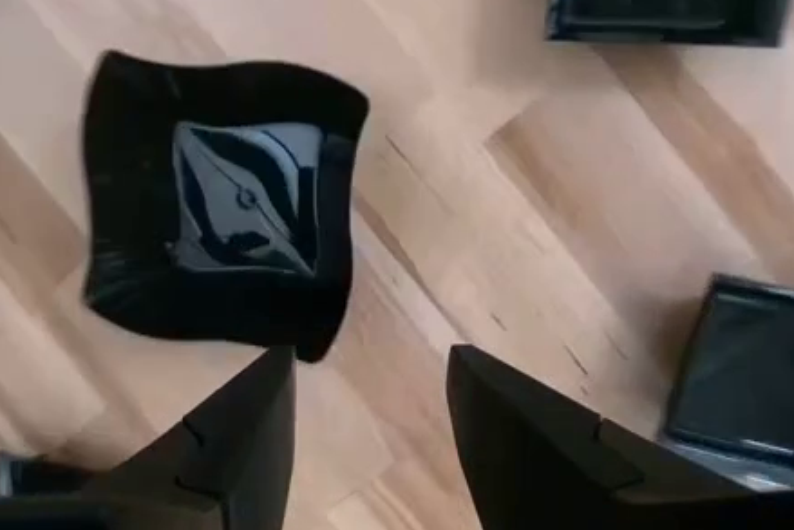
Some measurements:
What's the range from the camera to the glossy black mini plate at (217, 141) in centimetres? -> 20.8cm
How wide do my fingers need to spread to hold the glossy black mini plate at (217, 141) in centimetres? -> 10.0cm
